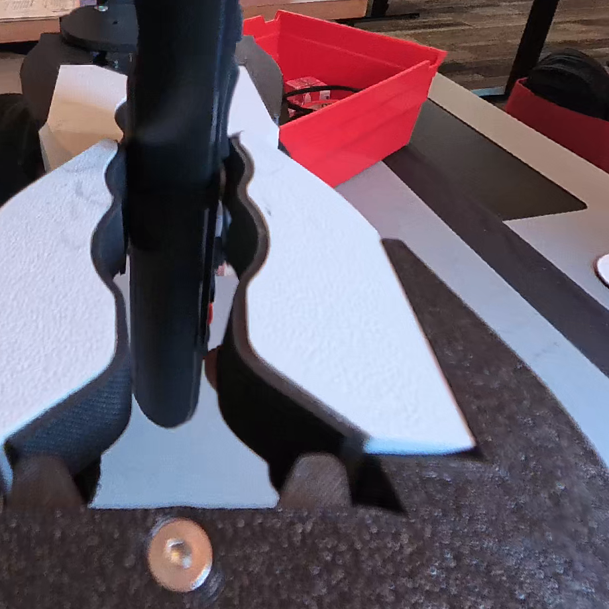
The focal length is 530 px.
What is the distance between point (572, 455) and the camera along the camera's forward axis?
75mm

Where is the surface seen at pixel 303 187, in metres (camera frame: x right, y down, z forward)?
(-0.001, -0.024, 0.107)

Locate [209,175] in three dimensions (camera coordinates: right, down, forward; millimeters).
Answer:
(-20, -28, 111)

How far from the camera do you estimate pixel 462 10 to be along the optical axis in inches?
143.87

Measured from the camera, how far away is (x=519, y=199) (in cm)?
53.1

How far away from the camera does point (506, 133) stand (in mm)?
630

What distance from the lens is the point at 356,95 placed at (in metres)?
0.42

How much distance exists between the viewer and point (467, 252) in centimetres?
46.5

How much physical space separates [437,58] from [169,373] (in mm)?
478

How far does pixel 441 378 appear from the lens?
3.13 inches

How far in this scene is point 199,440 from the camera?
31.2 cm

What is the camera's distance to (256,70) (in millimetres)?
187

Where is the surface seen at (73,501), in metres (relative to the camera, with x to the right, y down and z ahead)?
(-0.026, 0.021, 0.061)
